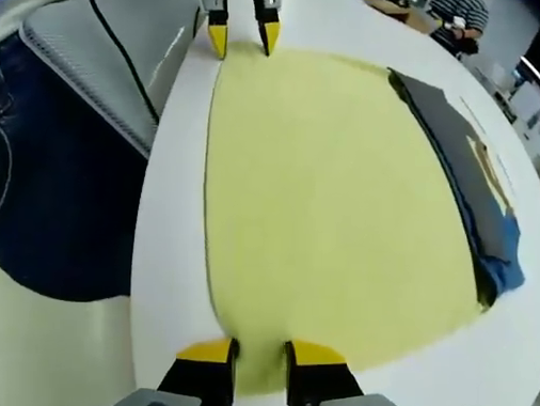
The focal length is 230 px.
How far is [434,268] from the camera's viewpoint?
14.3cm

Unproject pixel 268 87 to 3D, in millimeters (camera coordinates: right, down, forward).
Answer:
(0, -118, 208)

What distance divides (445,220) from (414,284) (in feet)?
0.26

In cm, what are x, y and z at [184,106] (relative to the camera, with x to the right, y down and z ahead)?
(-7.7, -9.2, 18.5)

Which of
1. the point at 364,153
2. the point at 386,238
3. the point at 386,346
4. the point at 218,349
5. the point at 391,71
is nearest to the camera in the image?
the point at 218,349

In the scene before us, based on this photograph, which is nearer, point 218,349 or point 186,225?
point 218,349

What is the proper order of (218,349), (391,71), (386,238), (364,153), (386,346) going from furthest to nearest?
(391,71) > (364,153) > (386,238) > (386,346) > (218,349)

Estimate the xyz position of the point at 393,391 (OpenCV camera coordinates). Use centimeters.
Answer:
(9.0, 12.5, 9.8)

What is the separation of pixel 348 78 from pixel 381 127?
0.09 m

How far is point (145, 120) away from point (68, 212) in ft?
0.36

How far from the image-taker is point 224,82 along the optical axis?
20.6cm

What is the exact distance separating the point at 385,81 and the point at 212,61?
0.23 metres

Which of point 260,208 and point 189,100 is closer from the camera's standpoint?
point 260,208

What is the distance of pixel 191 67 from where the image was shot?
0.718ft

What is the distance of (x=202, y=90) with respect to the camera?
198 millimetres

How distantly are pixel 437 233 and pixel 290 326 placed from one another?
0.15m

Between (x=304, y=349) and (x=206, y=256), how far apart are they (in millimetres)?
76

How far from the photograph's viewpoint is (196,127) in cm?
17.3

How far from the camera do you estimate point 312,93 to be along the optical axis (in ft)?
0.70

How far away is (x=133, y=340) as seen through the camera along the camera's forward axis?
98 mm

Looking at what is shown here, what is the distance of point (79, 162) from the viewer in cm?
14.0

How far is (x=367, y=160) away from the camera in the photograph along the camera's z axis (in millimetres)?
179
